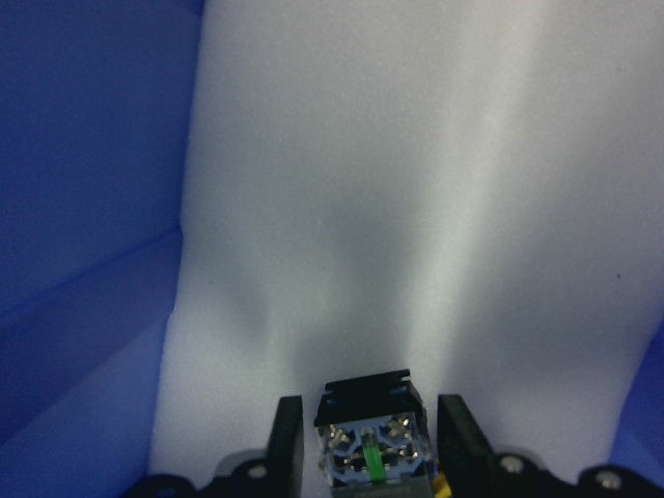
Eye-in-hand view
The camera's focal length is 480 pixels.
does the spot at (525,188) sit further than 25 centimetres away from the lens No.
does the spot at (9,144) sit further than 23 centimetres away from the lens No.
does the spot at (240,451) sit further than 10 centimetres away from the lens Yes.
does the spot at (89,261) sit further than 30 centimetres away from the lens No.
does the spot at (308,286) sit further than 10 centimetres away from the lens Yes.
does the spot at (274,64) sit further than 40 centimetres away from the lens No.
